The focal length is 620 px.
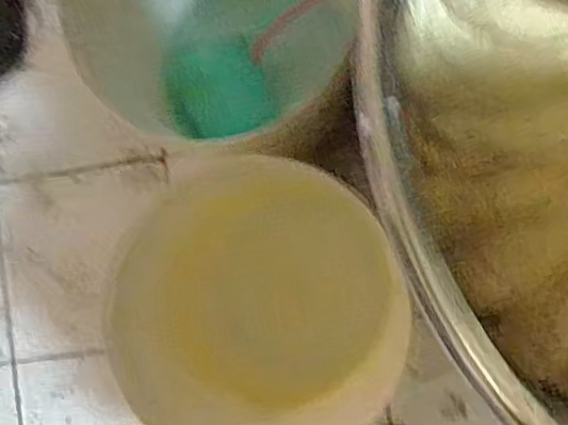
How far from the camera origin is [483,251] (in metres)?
0.442

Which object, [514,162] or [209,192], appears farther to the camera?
[209,192]

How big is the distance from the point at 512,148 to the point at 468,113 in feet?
0.126

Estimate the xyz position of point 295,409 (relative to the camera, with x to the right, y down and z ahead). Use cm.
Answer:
(1.9, 32.1, 99.4)

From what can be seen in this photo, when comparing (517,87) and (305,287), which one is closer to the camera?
(517,87)

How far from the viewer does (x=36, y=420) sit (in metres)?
0.986

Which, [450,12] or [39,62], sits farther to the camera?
[39,62]

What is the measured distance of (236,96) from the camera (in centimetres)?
87.8

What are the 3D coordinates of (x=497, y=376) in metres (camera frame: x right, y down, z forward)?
(0.092, 0.071, 0.263)

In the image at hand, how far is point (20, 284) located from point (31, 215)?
0.111 meters

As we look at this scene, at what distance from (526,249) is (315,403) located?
0.645 metres

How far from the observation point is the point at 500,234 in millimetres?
436

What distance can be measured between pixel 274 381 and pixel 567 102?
2.315ft

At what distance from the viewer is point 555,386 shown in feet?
1.505

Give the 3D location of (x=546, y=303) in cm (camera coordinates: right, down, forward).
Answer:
(18.8, 6.5, 43.9)

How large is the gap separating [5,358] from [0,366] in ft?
0.052

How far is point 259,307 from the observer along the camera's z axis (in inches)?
38.01

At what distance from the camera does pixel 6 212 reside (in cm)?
98.1

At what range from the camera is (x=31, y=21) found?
3.206 ft

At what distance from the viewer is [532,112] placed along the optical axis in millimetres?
403

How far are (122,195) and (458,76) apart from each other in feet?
2.154
